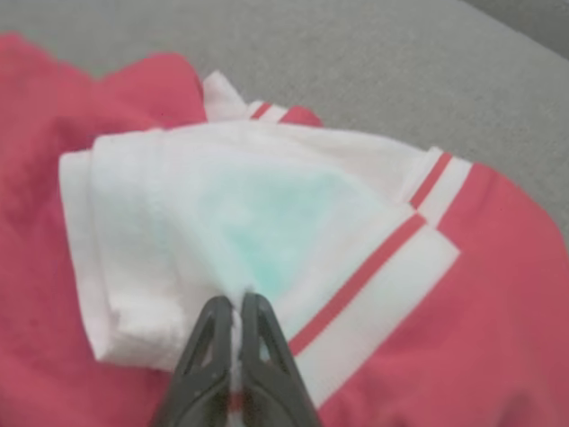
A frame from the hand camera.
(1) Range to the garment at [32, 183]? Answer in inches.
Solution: 4.4
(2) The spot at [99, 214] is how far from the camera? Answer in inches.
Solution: 4.1
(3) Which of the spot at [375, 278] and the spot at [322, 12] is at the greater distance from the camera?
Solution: spot at [322, 12]
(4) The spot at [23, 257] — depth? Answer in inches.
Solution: 4.0
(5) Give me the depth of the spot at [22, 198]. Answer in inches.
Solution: 4.3
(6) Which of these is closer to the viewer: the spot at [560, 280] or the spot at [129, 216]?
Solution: spot at [129, 216]
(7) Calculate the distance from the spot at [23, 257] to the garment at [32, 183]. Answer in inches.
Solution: 0.9
